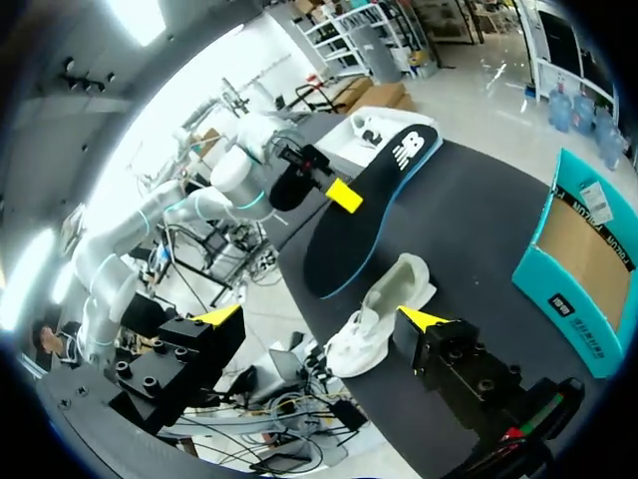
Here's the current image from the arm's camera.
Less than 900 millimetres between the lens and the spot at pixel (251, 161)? yep
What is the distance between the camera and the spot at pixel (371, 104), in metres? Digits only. 1.758
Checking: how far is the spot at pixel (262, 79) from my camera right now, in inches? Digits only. 134.7
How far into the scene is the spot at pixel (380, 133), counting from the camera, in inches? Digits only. 24.9
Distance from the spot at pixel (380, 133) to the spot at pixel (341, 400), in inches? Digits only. 48.6
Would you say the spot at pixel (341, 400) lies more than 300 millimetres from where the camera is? yep
